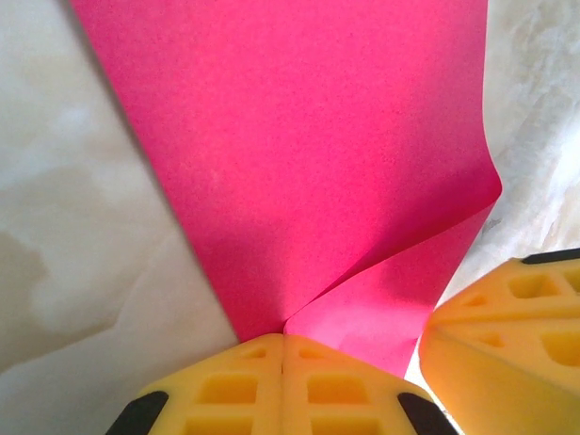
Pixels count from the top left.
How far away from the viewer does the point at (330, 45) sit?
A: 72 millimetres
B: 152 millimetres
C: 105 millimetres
A
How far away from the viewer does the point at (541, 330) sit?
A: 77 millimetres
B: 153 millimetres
A
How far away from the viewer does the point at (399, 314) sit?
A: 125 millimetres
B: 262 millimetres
A
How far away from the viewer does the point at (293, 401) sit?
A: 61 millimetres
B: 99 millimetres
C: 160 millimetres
A
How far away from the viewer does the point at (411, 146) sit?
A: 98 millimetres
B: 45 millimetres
A
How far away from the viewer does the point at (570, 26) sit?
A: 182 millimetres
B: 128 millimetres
B
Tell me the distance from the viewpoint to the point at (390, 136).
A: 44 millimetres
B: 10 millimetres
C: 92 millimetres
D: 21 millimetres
C
